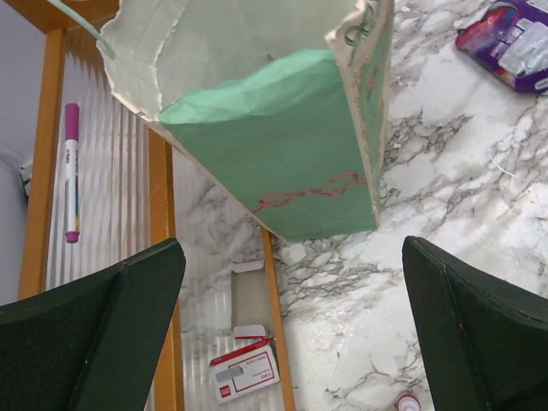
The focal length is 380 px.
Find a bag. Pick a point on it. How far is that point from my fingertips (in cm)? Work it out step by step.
Where the fingertips would meet: at (292, 245), depth ≈ 14.9 cm
Bag: at (280, 73), depth ≈ 20.9 cm
Ahead = object depth - fingertip depth = 20.9 - 14.9 = 6.0 cm
Right of the fingertips ≈ -0.9 cm
Down from the fingertips ≈ -8.8 cm
Total distance = √(ahead² + right² + down²) = √(6.0² + (-0.9)² + (-8.8)²) = 10.7 cm
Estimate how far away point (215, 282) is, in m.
0.434
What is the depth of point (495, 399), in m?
0.078
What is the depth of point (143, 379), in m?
0.112
